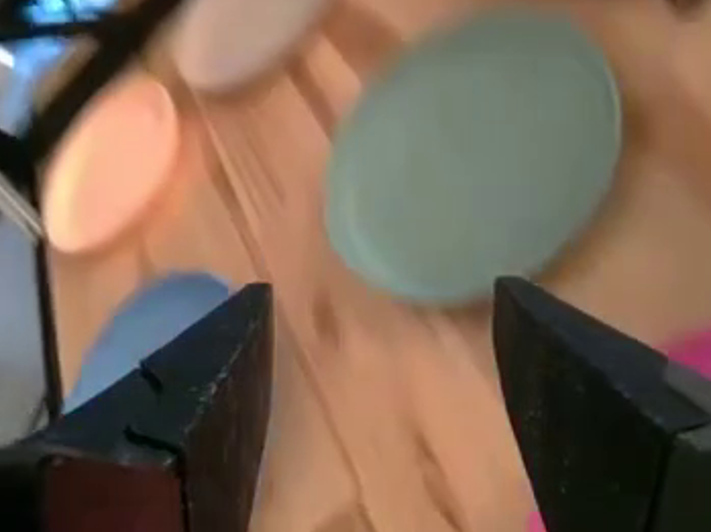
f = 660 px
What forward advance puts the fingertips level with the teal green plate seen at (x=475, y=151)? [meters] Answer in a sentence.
For the fingertips to be even with the teal green plate seen at (x=475, y=151), the arm must advance 0.28 meters.
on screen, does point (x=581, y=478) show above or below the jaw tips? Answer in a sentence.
Point (x=581, y=478) appears below the jaw tips in the photo.
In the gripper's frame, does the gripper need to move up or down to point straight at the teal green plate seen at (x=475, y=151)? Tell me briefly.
You'd move down.
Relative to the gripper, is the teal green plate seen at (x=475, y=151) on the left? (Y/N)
N
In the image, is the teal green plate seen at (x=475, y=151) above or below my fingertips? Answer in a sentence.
The teal green plate seen at (x=475, y=151) appears above the fingertips in the image.
